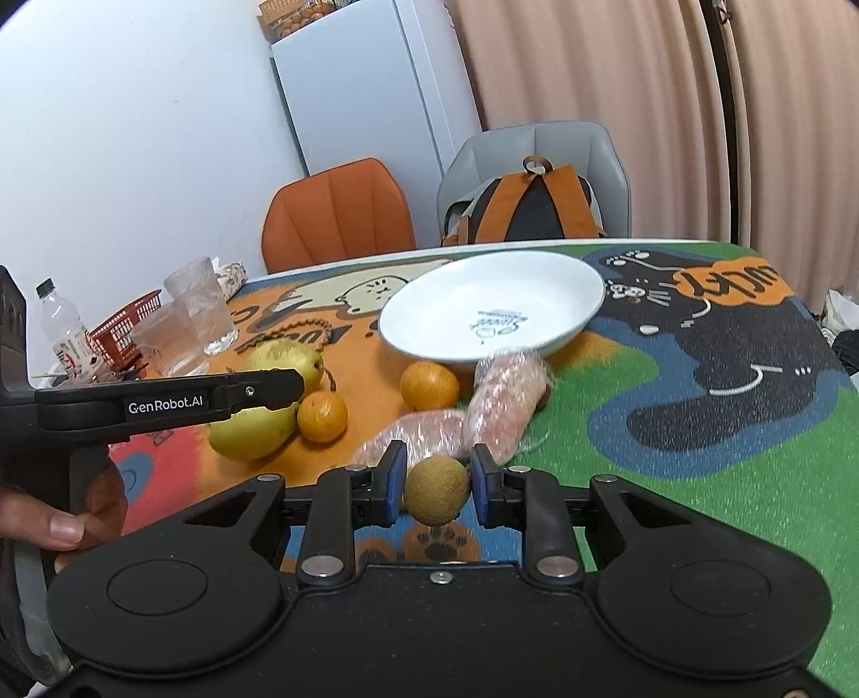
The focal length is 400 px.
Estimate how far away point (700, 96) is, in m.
1.01
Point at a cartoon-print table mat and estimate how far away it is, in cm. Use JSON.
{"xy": [698, 457], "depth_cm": 20.4}
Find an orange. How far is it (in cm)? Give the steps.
Location: (430, 385)
Edge pixels: (399, 387), (458, 383)
Apparent size = sqrt((458 - 399)**2 + (387 - 383)**2) = 59 px
True size ~ 4.3 cm
Distance from the camera = focal length * true size / apparent size = 400 * 4.3 / 59 = 29.2 cm
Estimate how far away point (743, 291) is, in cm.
33.3
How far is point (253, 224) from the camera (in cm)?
111.1
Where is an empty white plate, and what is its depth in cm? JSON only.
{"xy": [569, 280], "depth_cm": 37.7}
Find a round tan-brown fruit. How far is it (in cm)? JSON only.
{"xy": [435, 490], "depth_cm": 11.8}
